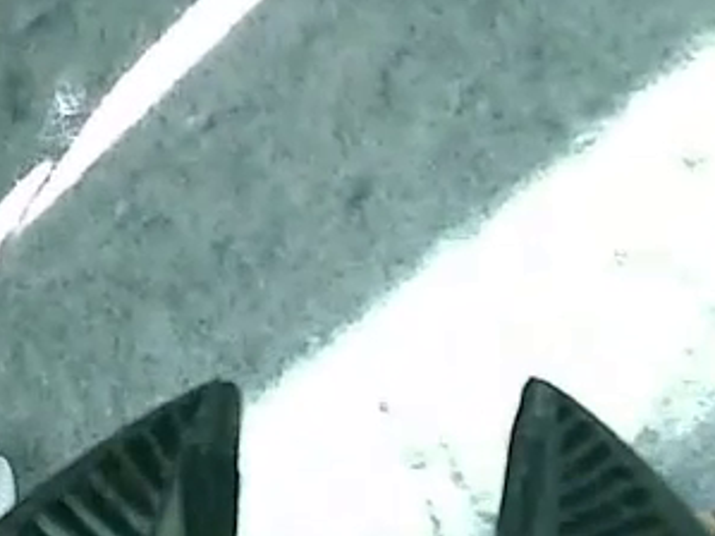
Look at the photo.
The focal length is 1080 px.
depth reading for the surface at (125, 391) (mm): 240
lens-to-surface at (711, 159) distance (mm): 181
direct distance the surface at (214, 80)–the surface at (233, 99) (mm): 7
the surface at (431, 338) depth value (mm): 206
viewer distance to the surface at (398, 396) (mm): 209
est. distance the surface at (505, 238) to the surface at (125, 391) (mm): 95
depth of the surface at (233, 99) (mm): 225
